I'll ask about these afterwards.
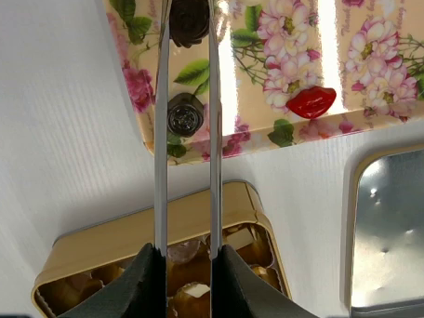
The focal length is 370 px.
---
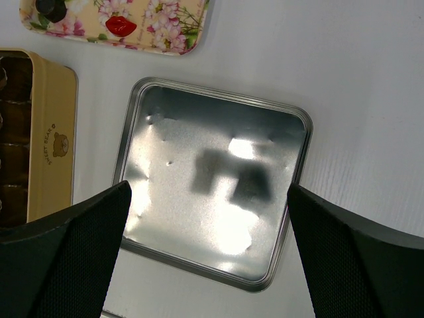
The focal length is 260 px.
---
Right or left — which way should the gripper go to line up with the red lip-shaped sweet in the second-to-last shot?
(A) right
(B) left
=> A
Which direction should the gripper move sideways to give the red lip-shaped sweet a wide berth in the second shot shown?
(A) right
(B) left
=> A
